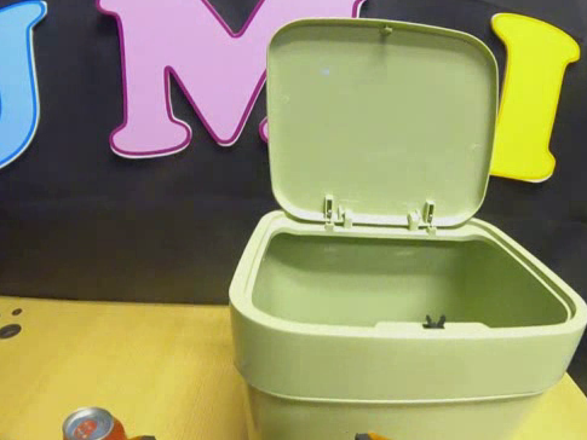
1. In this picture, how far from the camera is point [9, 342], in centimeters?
I'd estimate 54.0 centimeters.
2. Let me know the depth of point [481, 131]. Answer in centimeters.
About 29.8 centimeters.
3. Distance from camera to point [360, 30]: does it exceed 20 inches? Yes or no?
No
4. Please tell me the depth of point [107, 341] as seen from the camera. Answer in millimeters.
Depth: 569 millimeters.
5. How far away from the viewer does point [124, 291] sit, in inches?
The camera is 26.0 inches from point [124, 291].
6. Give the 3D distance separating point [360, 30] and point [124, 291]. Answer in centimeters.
About 62.2 centimeters.
